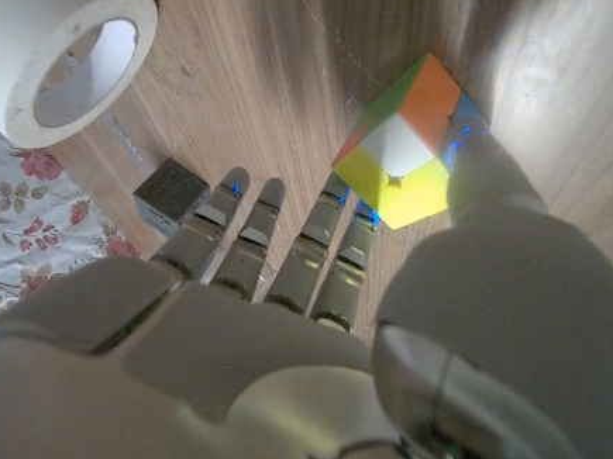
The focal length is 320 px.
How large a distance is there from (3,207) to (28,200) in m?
0.033

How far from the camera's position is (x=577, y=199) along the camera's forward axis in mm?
164

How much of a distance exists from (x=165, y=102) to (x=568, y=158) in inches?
11.15

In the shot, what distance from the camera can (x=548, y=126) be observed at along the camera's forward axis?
0.479ft

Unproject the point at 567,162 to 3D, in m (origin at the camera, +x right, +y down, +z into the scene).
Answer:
(0.127, -0.030, 0.154)

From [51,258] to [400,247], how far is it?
59.0cm

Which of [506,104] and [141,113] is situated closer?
[506,104]

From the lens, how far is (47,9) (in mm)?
137

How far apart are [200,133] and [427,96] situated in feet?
0.679

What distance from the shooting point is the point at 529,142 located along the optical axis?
0.156 metres

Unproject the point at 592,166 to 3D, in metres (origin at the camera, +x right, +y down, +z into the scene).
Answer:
(0.136, -0.028, 0.150)

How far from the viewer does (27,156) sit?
49.4cm

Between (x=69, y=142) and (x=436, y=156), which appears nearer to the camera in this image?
(x=436, y=156)

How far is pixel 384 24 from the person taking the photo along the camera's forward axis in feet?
0.488

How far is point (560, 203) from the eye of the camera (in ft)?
0.558

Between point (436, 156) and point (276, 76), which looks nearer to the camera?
point (436, 156)

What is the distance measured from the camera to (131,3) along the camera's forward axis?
0.173 meters

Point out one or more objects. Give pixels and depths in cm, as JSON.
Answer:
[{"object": "block", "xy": [172, 190], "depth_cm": 32.5}, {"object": "cube", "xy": [410, 144], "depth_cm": 12.7}, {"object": "tape roll", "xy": [57, 48], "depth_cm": 14.8}]
